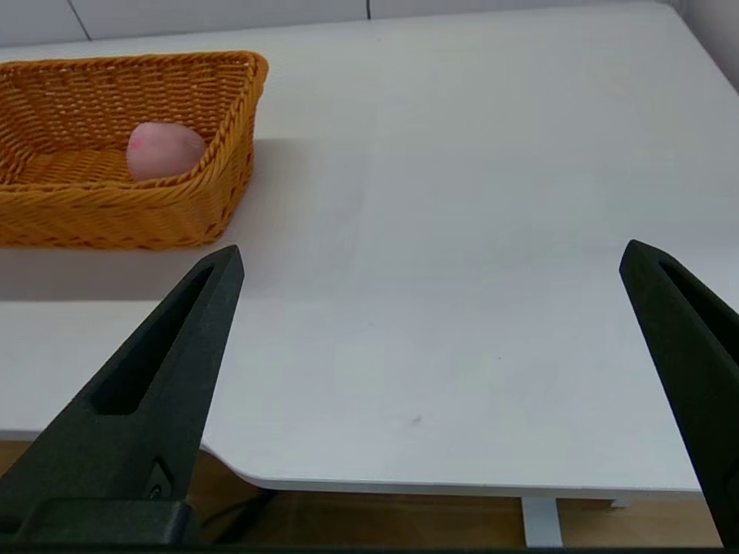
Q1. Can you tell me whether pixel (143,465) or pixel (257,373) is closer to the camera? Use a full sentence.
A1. Looking at pixel (143,465) and pixel (257,373), the camera sits closer to pixel (143,465).

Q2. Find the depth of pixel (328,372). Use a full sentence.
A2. The estimated depth of pixel (328,372) from the camera is 11.4 inches.

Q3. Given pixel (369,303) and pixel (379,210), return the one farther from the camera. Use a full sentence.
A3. Between pixel (369,303) and pixel (379,210), the greater distance from the camera belongs to pixel (379,210).

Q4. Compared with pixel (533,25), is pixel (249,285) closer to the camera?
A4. Yes.

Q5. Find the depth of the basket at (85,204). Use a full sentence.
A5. The picture puts the basket at (85,204) at a depth of 12.6 inches.

